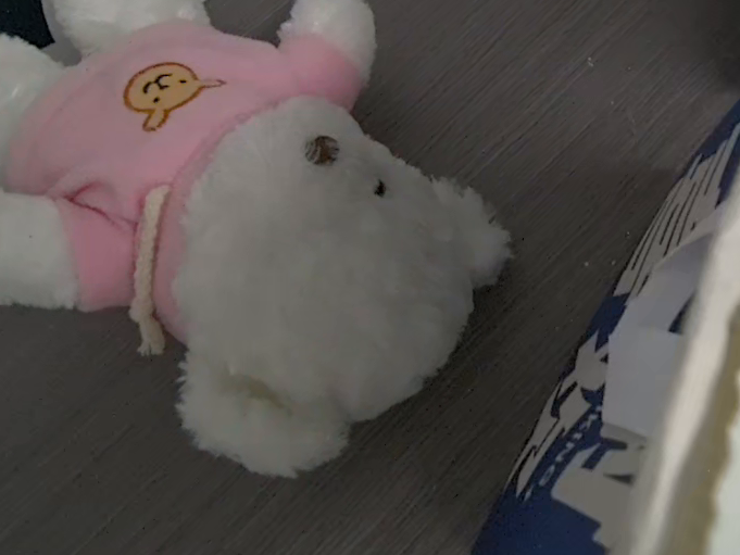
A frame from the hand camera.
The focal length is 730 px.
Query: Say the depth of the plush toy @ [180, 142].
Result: Around 30.5 centimetres
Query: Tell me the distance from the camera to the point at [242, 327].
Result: Around 26.6 centimetres
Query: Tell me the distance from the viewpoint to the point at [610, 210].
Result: Around 34.2 centimetres
